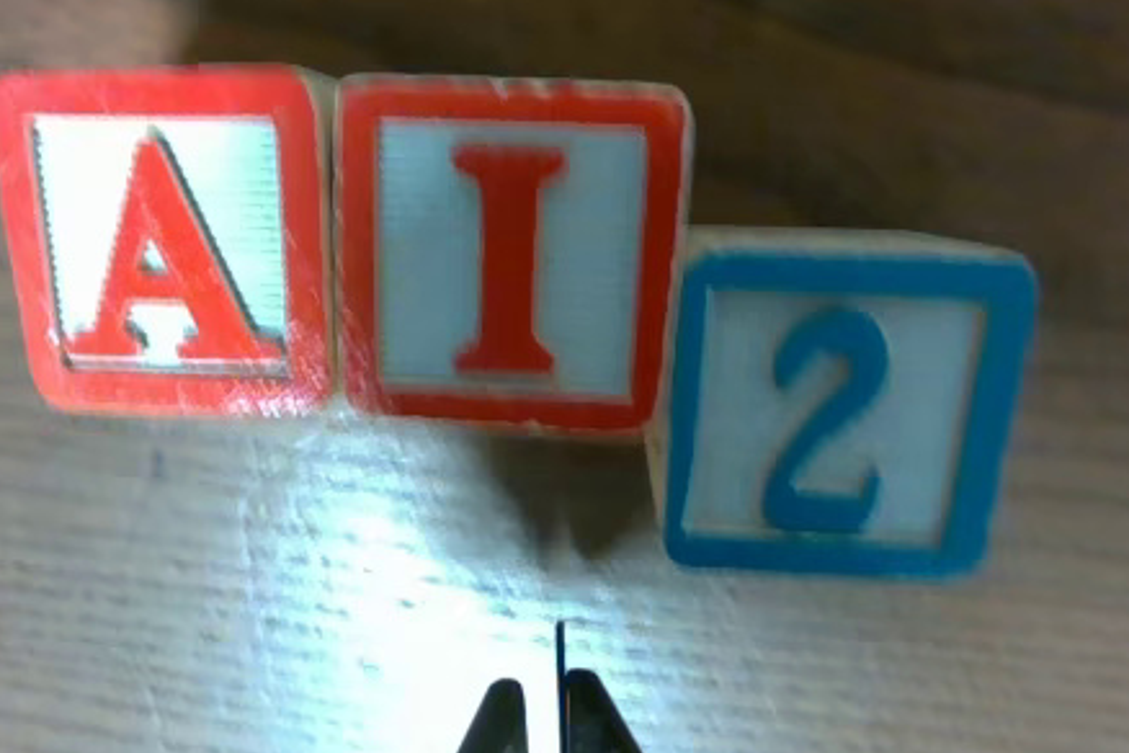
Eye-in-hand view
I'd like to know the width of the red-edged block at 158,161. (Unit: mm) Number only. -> 29
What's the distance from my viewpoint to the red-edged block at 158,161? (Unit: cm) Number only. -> 7.2
